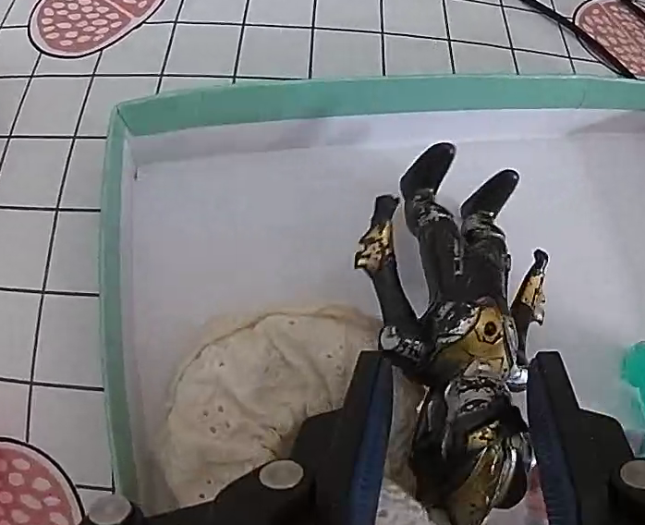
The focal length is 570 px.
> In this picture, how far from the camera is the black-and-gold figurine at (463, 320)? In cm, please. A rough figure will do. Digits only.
13
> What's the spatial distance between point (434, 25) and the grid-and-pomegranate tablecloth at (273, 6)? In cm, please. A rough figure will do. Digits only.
7
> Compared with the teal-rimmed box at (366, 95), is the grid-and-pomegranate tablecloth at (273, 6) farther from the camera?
Yep.
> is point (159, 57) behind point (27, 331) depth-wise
Yep.
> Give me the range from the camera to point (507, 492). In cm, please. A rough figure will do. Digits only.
11
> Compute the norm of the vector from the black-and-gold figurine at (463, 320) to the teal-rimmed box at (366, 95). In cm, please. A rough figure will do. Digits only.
8
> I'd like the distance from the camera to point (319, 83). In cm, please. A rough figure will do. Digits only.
17
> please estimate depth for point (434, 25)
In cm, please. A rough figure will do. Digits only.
23
